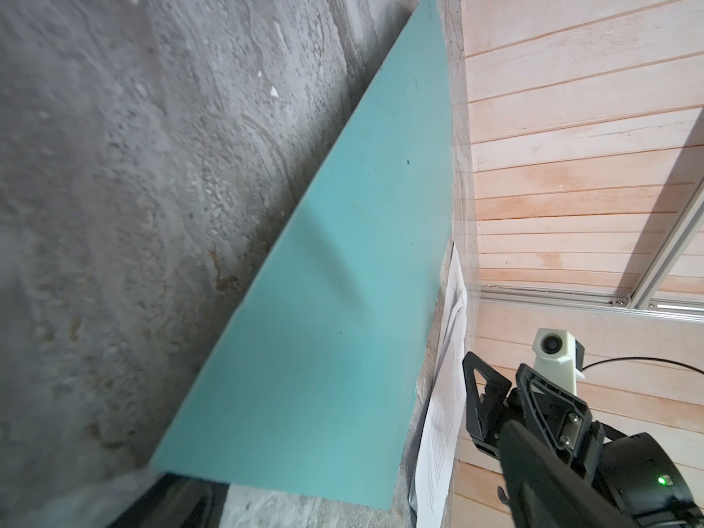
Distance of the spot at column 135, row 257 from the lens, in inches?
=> 3.0 inches
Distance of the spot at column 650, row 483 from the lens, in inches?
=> 9.7 inches
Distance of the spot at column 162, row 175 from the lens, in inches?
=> 3.1 inches
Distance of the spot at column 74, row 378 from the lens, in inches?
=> 2.6 inches
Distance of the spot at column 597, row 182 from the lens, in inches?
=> 21.9 inches
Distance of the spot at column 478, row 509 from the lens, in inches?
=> 25.2 inches
